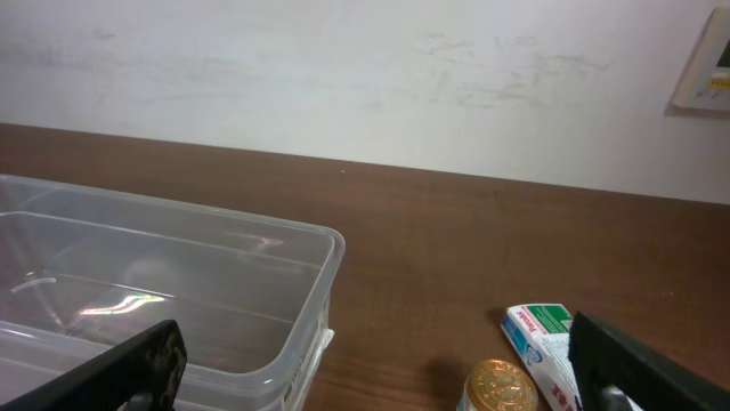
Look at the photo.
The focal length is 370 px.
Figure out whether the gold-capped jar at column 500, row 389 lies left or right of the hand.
right
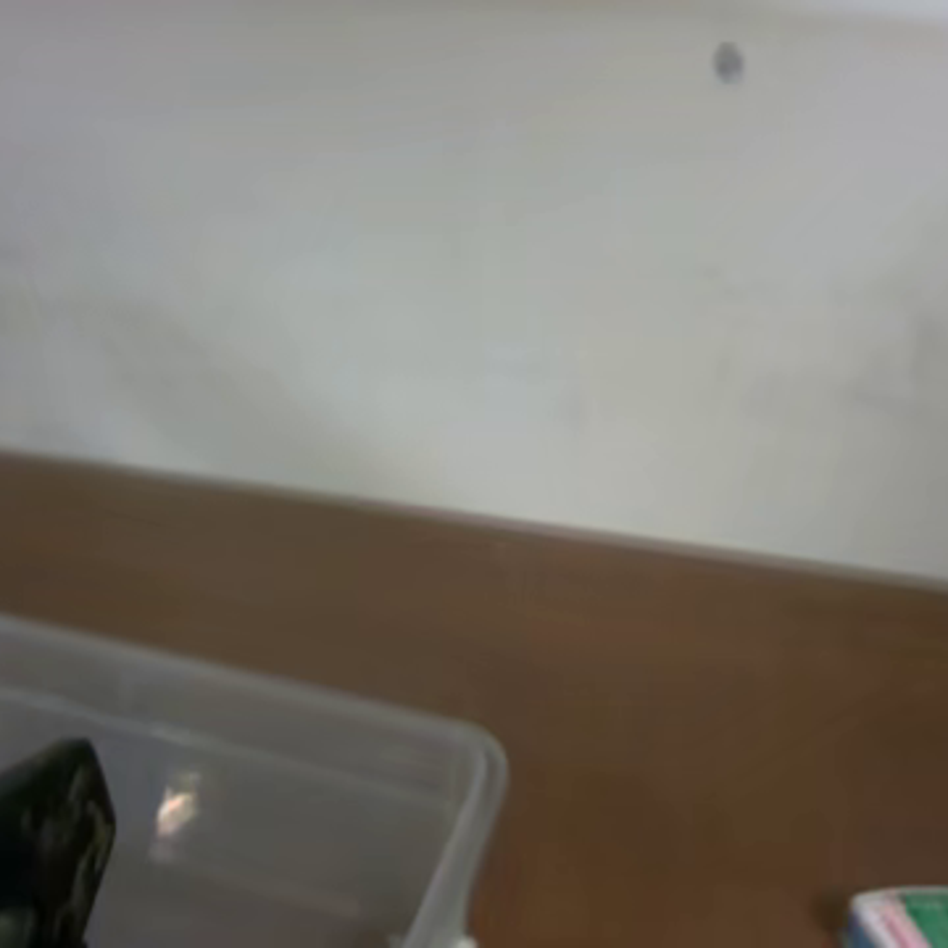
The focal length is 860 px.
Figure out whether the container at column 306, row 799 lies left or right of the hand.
left
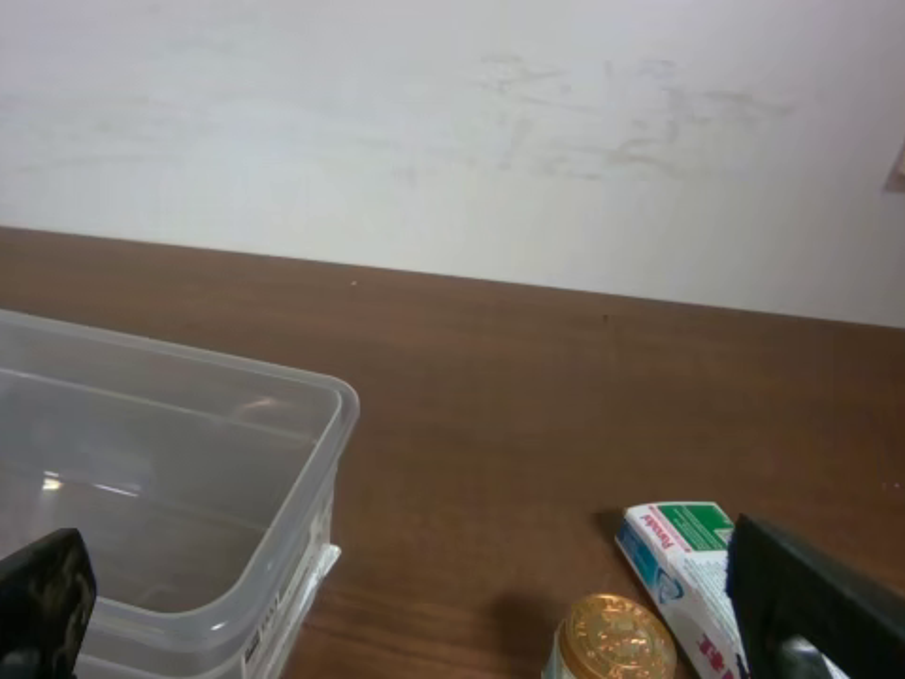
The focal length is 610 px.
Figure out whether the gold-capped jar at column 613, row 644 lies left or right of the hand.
right
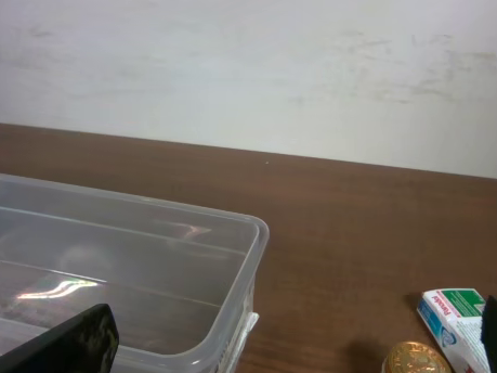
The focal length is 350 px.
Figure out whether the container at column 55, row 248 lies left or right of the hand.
left
